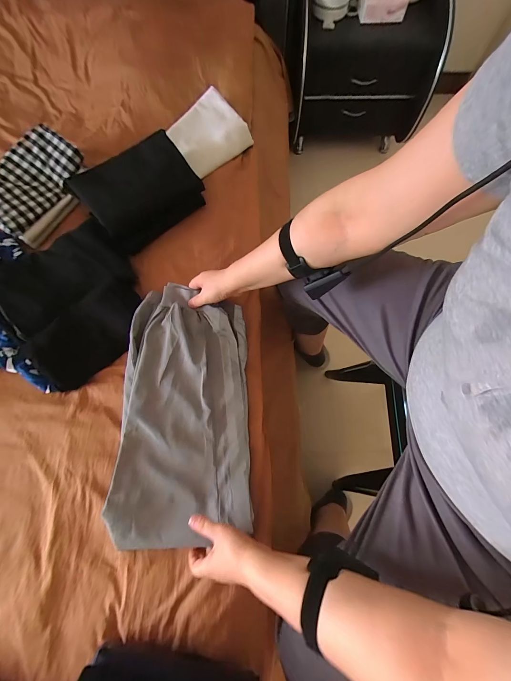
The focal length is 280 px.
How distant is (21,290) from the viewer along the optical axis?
57.1cm

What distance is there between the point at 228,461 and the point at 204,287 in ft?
1.066

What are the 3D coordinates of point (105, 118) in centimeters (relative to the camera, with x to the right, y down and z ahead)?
(-43.2, -63.7, 80.9)

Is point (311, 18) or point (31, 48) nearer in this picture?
point (31, 48)

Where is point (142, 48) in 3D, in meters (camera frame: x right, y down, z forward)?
(-0.306, -0.789, 0.761)

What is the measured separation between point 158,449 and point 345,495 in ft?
2.012

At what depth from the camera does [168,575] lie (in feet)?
1.501

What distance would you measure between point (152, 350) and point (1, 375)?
0.316 m

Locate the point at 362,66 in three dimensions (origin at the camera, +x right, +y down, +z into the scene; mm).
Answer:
(402, -1030, 1058)

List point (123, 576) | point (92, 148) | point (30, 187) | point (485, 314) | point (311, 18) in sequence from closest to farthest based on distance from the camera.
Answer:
point (485, 314) < point (123, 576) < point (30, 187) < point (92, 148) < point (311, 18)

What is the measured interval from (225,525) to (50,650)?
33.5 centimetres

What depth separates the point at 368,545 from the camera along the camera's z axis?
0.406 m

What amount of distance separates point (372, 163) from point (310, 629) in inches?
68.18

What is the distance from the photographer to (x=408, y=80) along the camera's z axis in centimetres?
112.5

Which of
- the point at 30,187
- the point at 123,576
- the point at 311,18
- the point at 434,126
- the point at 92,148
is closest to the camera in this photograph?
the point at 434,126

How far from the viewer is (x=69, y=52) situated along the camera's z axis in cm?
78.7

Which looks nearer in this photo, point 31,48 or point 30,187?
point 30,187

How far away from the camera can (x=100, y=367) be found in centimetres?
57.8

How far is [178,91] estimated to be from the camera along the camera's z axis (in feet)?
2.642

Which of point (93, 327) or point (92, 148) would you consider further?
point (92, 148)

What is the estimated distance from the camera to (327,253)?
0.388 meters

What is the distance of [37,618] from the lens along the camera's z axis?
1.455ft

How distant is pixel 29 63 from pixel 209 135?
57.3cm
